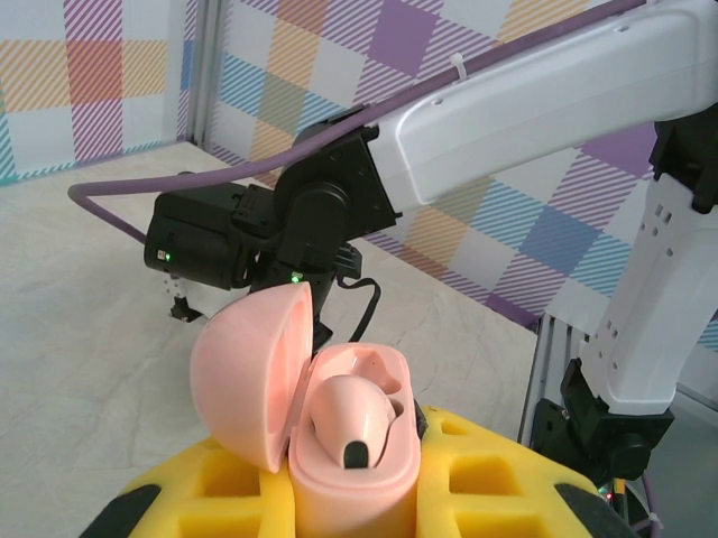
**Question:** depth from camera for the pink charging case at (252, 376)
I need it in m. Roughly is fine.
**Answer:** roughly 0.06 metres

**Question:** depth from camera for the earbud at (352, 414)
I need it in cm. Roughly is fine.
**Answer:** roughly 6 centimetres

